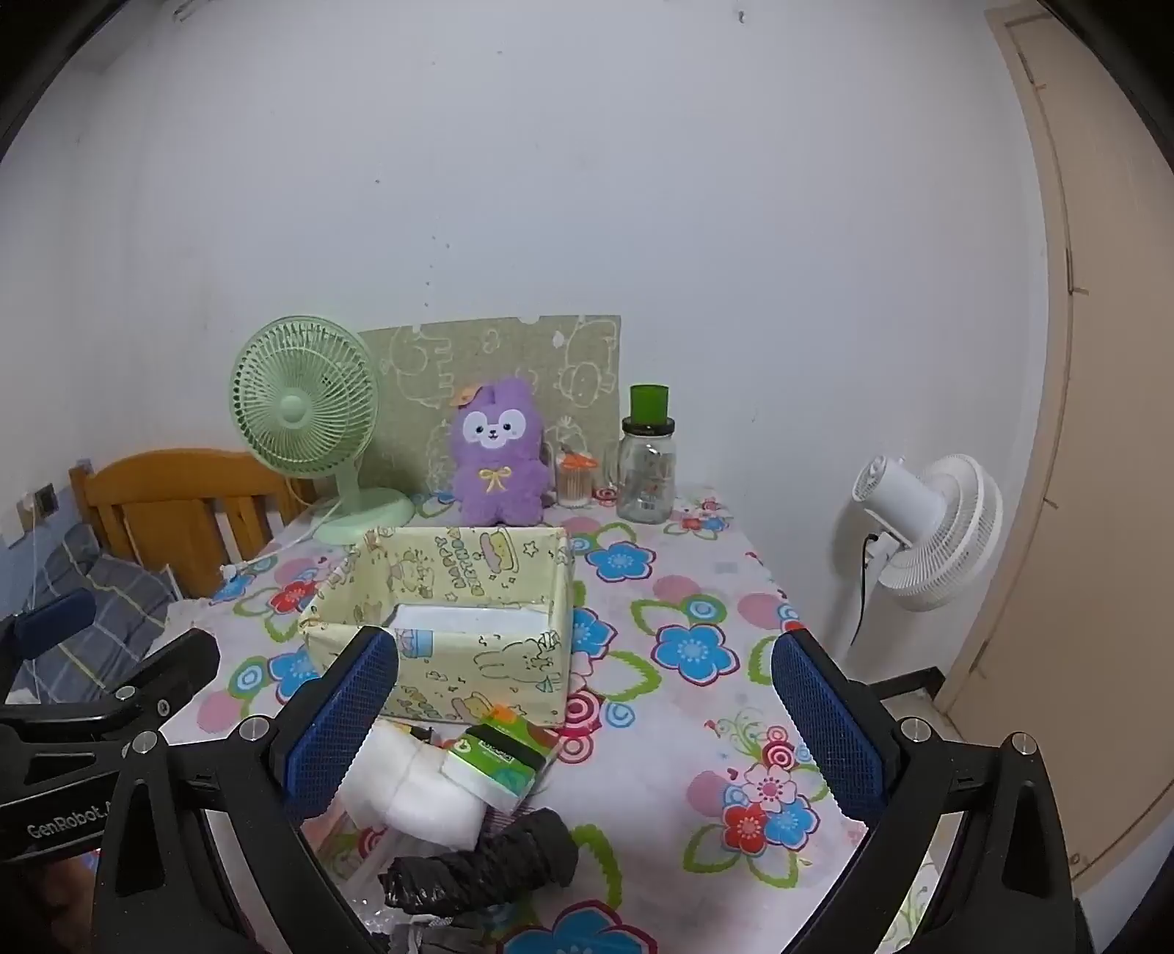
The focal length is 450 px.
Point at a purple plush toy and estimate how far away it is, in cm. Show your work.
Location: (499, 481)
Edge pixels: (453, 452), (538, 452)
Size in pixels = 538 - 453 = 85 px
Physical size ≈ 12.5 cm
Distance = focal length · physical size / size in pixels = 450 · 12.5 / 85 = 66.2 cm
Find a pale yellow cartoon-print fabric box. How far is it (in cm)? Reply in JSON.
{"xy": [454, 674], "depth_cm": 28.5}
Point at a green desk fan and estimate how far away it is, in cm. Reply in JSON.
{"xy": [303, 398], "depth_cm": 45.8}
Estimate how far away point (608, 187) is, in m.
0.57
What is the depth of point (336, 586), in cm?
33.2
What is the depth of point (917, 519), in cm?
58.9
